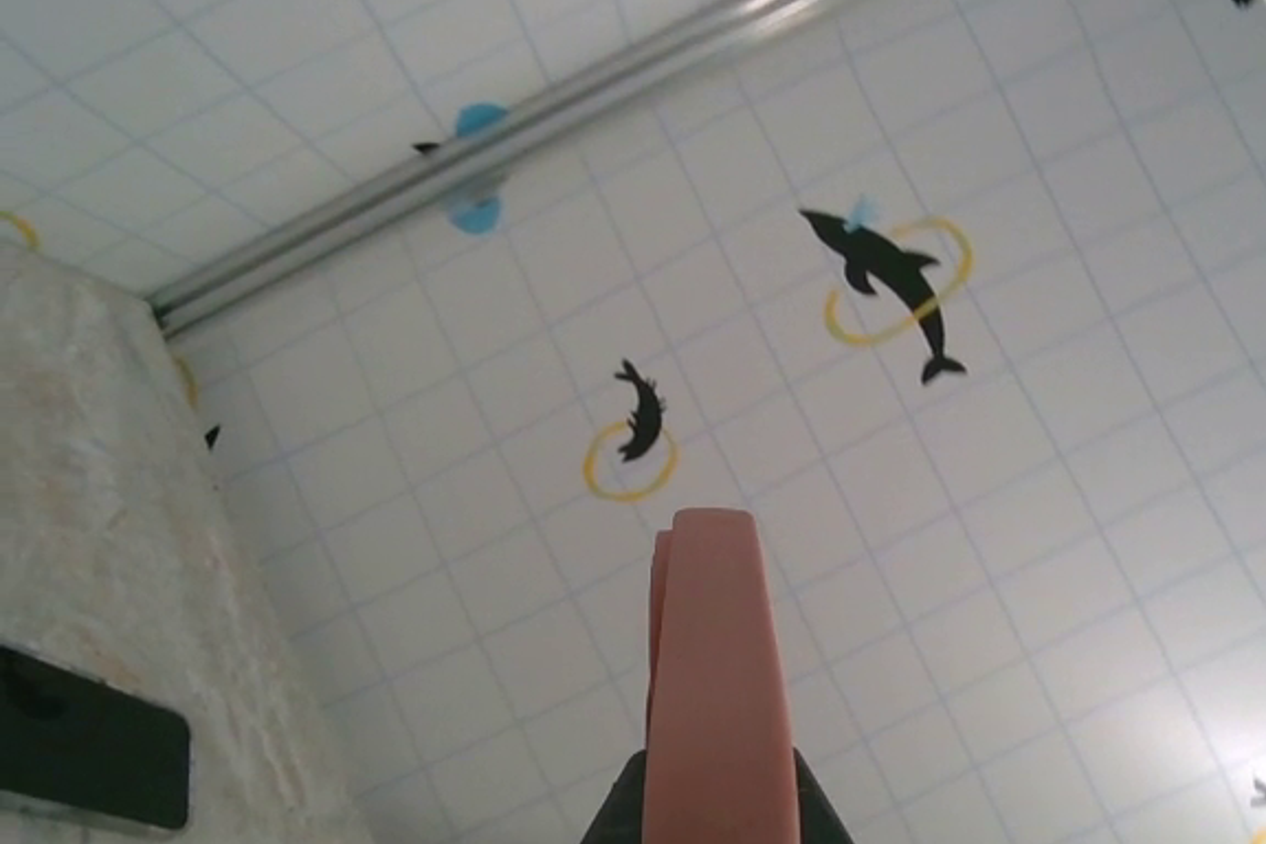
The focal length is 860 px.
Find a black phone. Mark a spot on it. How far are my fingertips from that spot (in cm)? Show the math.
Where the fingertips would meet: at (712, 793), depth ≈ 9.6 cm
Black phone: at (95, 750), depth ≈ 42.8 cm
Forward = object depth − fingertip depth = 42.8 − 9.6 = 33.2 cm
Right of the fingertips ≈ -30.5 cm
Down from the fingertips ≈ 9.5 cm
Total distance = √(forward² + right² + down²) = √(33.2² + (-30.5)² + 9.5²) = 46.1 cm
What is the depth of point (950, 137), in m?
0.723
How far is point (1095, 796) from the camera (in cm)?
68.9
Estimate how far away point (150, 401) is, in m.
0.627
